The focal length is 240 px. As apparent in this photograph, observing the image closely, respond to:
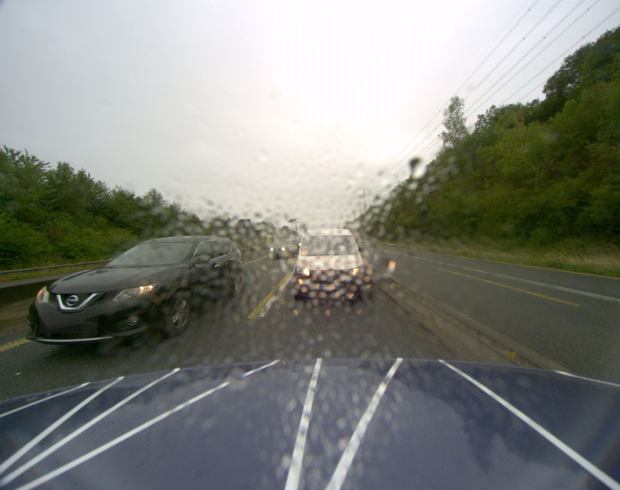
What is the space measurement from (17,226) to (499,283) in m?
37.2

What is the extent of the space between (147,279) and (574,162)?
76.7 ft

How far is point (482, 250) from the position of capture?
627 inches

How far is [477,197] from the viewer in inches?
763

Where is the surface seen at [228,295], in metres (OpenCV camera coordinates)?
(-2.05, 1.28, 6.19)

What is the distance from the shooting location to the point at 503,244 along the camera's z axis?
1541cm

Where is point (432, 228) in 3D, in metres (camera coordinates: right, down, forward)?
(14.71, -1.99, 27.60)

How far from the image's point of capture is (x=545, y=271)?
29.8ft

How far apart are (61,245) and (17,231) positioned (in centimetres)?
490

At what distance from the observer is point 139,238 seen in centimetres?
4385

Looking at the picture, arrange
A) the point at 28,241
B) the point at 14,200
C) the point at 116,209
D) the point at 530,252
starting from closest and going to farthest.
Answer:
the point at 530,252 < the point at 28,241 < the point at 14,200 < the point at 116,209

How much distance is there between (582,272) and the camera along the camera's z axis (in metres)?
8.18

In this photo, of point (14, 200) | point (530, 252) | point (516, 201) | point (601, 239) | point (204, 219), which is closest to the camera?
point (601, 239)

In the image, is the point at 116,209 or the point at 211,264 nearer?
the point at 211,264

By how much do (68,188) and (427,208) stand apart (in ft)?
158

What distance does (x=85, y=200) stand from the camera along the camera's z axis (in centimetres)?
3392

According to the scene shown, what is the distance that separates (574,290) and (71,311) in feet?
34.9

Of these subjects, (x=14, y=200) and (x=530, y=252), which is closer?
(x=530, y=252)

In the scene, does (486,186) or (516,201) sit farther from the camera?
(486,186)

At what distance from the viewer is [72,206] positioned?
130 feet

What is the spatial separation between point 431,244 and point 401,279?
64.5 ft

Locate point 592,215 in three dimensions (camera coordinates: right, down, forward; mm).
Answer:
(12235, -1256, 9676)

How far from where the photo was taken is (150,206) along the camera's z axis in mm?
46454
